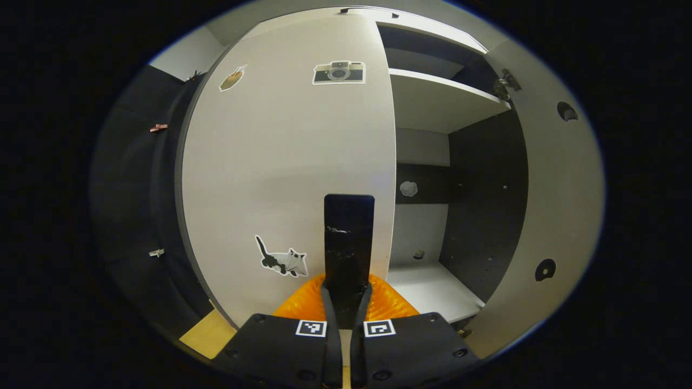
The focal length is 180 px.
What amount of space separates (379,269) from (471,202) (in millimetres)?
326

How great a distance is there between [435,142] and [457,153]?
70 mm

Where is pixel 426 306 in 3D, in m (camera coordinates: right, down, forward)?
(0.172, 0.261, 0.262)

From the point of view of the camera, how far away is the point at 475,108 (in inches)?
8.05

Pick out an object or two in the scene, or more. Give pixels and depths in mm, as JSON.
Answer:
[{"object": "white shelf", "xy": [443, 100], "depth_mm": 215}]

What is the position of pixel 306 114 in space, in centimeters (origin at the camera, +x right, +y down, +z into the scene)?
(-3.4, -8.4, 13.6)

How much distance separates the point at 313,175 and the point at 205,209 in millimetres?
139

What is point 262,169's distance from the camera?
0.467 feet

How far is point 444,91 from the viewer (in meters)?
0.19

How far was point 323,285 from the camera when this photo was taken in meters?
0.11

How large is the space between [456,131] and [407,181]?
0.21 m

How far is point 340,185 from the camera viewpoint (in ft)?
0.46

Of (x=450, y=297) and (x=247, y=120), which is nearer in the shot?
(x=247, y=120)

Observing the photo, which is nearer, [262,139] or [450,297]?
[262,139]

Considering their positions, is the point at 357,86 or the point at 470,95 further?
the point at 470,95

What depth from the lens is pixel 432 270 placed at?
0.41m

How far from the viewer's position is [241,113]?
0.14m

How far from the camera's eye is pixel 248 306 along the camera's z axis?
6.46 inches
